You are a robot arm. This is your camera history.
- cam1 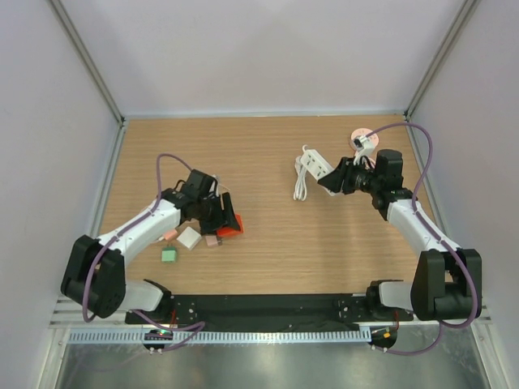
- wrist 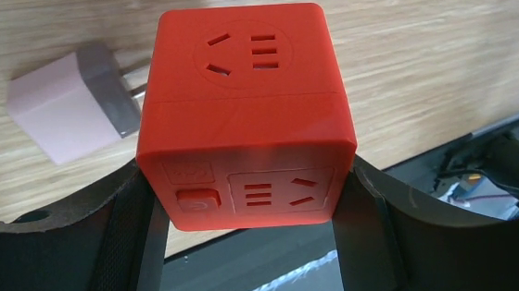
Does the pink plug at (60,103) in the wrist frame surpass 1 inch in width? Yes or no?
Yes
